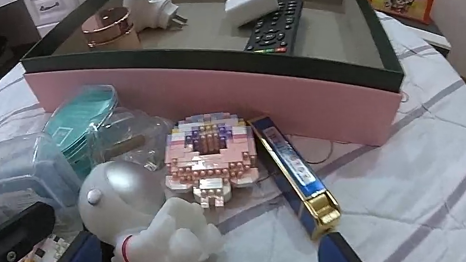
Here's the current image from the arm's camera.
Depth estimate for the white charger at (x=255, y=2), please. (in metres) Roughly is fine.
0.25 m or so.

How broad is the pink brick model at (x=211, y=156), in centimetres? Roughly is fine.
5 cm

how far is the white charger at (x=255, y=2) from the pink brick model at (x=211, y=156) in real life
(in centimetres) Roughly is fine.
It comes to 18 cm.

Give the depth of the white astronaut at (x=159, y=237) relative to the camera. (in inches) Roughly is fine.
The depth is 4 in.

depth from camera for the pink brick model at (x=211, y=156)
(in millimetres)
157 mm from the camera.

